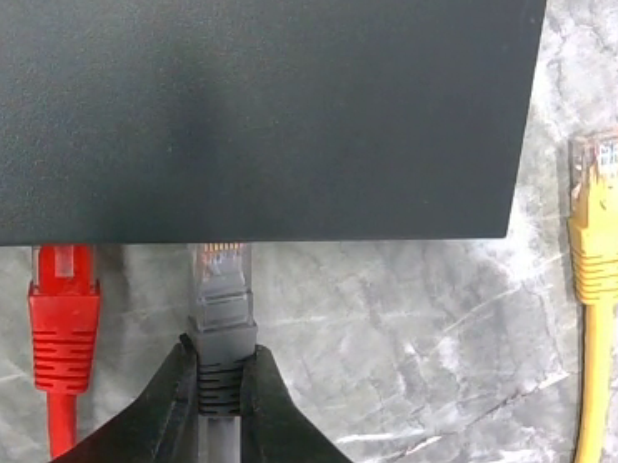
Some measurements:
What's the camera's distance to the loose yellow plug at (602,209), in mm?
approx. 163 mm
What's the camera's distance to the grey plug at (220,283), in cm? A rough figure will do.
approx. 13 cm
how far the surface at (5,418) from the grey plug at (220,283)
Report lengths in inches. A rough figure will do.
approx. 2 in
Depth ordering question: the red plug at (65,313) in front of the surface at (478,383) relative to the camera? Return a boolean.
true
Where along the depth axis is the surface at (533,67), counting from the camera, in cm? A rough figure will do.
approx. 13 cm
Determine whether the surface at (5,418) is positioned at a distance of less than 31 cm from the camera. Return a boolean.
true
